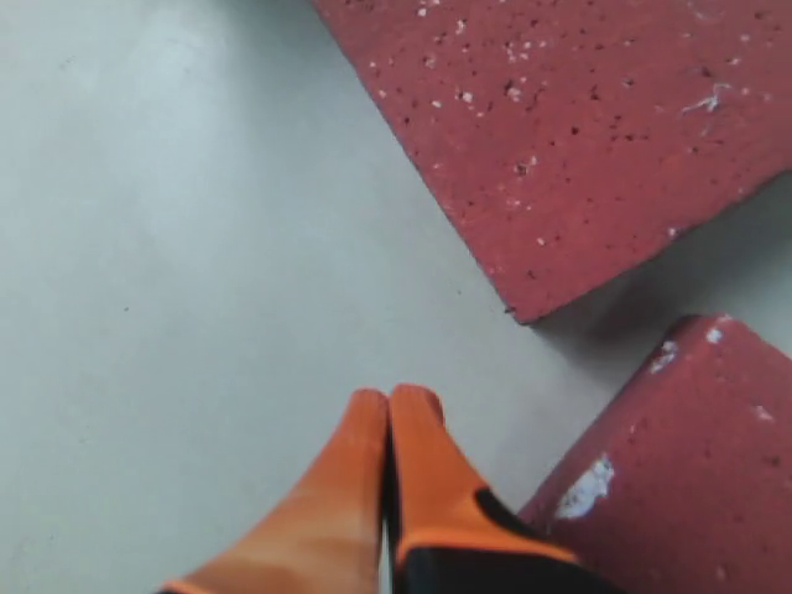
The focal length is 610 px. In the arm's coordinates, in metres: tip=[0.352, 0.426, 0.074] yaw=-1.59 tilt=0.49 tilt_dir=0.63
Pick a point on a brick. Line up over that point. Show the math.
Brick: pixel (670, 498)
Where the gripper would land: (462, 379)
Error right in the picture ≈ 0.055 m
Error up in the picture ≈ -0.017 m
Picture right, in the arm's axes = (cos(yaw), sin(yaw)) = (cos(-1.59), sin(-1.59)) = (-0.019, -1.000)
Picture up, in the arm's axes = (-sin(yaw), cos(yaw)) = (1.000, -0.019)
Move = error right × picture right + error up × picture up = 0.055 × (-0.019, -1.000) + (-0.017) × (1.000, -0.019) = (-0.018, -0.055) m
New position = tip + move = (0.352, 0.426) + (-0.018, -0.055) = (0.334, 0.371) m
Distance to move = √((-0.018)² + (-0.055)²) = 0.058 m
Lined up to begin with (within 0.02 m)? 0.058 ≥ 0.02, so no
